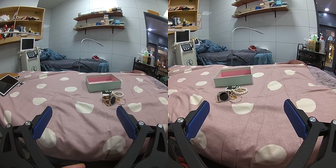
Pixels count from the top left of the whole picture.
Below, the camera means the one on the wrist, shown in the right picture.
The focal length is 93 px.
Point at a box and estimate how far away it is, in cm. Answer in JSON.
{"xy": [234, 77], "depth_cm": 45.1}
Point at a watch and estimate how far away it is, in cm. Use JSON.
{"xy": [223, 96], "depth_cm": 33.7}
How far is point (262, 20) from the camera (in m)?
1.537
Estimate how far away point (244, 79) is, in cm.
45.6
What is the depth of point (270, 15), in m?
1.404
